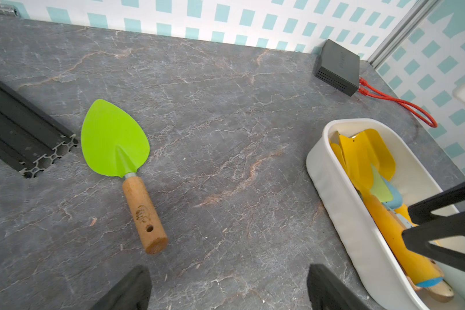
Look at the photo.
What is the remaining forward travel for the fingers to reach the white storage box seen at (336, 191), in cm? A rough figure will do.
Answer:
16 centimeters
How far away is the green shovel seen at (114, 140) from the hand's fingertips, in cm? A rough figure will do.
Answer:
22 centimeters
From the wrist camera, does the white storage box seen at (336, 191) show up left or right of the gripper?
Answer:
right
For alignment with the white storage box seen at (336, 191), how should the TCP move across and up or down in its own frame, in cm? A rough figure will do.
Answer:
15 centimeters to the right / 6 centimeters down
